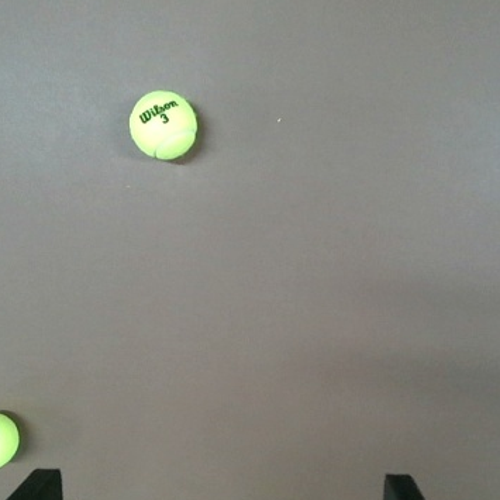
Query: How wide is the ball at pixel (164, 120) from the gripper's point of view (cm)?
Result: 6.7 cm.
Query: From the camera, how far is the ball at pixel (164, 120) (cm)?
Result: 54.3 cm.
